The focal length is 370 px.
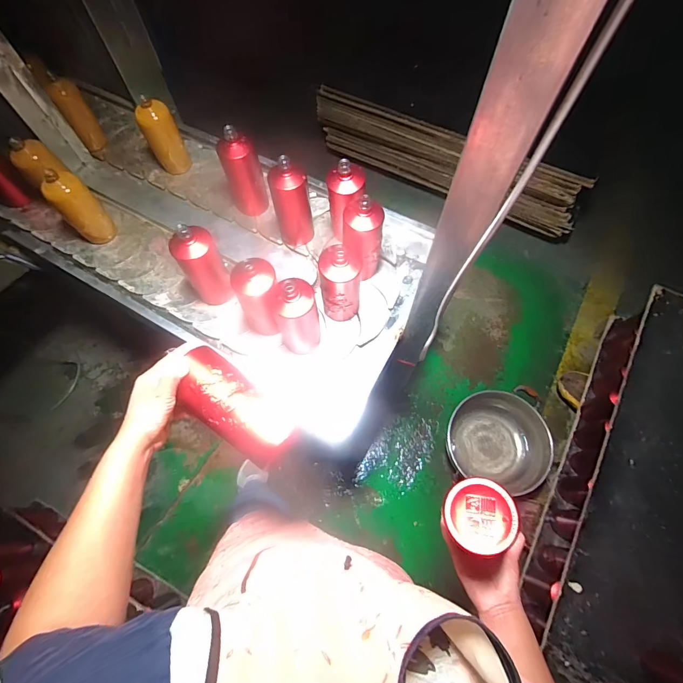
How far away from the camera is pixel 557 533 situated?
3.779ft

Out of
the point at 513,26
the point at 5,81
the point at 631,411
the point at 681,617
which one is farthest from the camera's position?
the point at 631,411

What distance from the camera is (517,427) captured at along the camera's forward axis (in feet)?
4.230

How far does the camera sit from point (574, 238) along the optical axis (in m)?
1.666

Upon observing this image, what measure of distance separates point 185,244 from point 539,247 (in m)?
1.569

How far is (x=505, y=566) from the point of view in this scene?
0.503 meters

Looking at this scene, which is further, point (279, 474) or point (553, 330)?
point (553, 330)

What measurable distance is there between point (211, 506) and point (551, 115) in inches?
54.68

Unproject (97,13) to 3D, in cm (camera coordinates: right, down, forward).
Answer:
(-58.3, -78.5, 88.4)

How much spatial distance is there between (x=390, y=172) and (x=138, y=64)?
1.113 meters

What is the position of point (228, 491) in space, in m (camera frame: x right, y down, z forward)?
(-0.400, 0.530, 1.307)

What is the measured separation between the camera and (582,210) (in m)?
1.578

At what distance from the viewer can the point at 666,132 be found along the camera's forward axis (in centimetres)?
112.3

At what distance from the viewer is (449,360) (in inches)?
60.29

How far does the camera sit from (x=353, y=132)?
67.98 inches

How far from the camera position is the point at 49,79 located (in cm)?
90.2

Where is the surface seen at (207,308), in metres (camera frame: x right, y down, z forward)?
(-0.306, -0.075, 0.842)

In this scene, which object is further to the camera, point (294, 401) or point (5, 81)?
point (294, 401)

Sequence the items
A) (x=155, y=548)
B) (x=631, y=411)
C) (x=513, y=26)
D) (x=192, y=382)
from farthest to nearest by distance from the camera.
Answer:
(x=155, y=548), (x=631, y=411), (x=192, y=382), (x=513, y=26)

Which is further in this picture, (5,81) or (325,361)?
(325,361)

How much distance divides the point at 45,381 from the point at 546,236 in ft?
7.340

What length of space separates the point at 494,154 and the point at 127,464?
0.502m

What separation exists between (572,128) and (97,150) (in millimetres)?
1738
